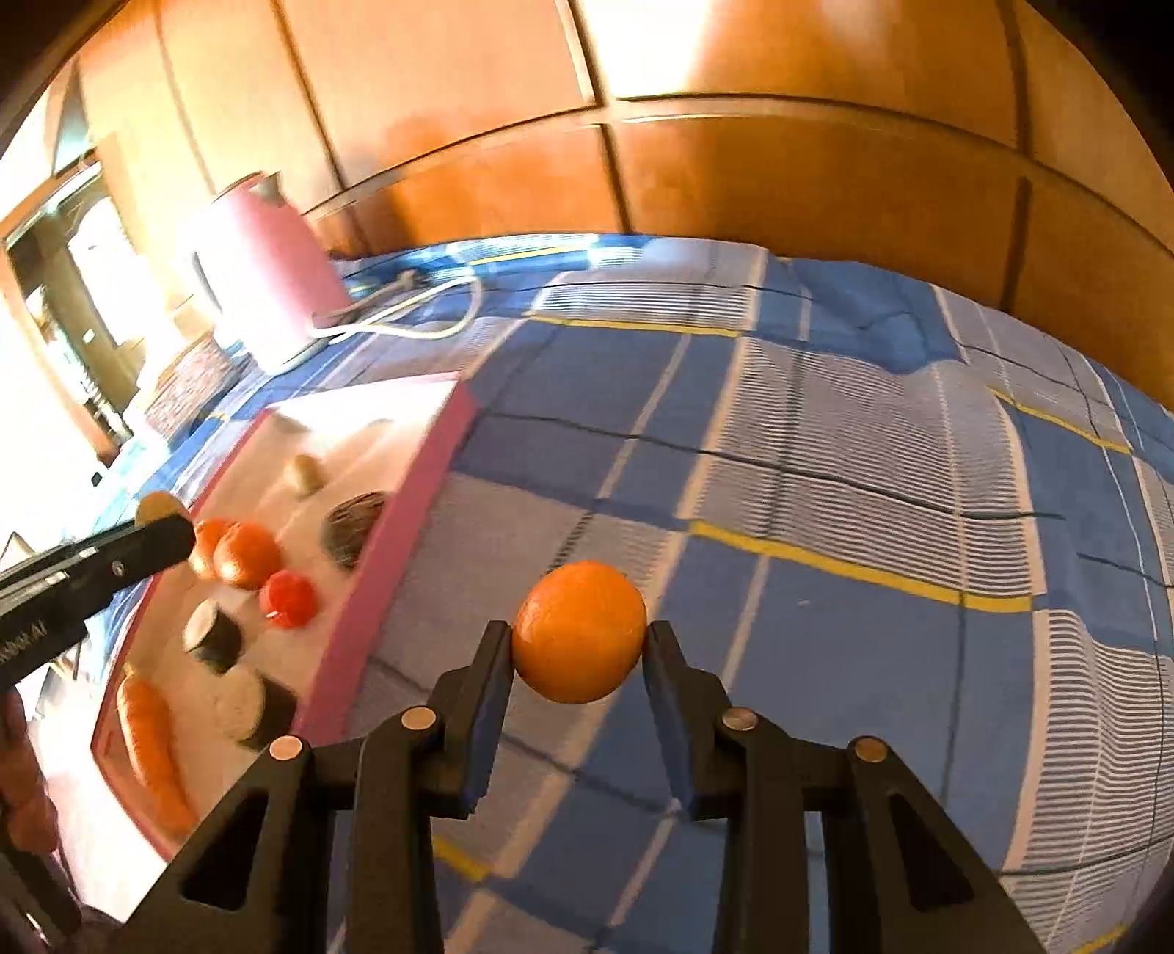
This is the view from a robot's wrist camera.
the orange located at (580, 624) grip opening - 3.4 centimetres
the orange located at (580, 624)/the pink-rimmed tray located at (385, 435) farther from lens - The pink-rimmed tray
nearer of the pink kettle located at (258, 263) and the red tomato located at (287, 594) - The red tomato
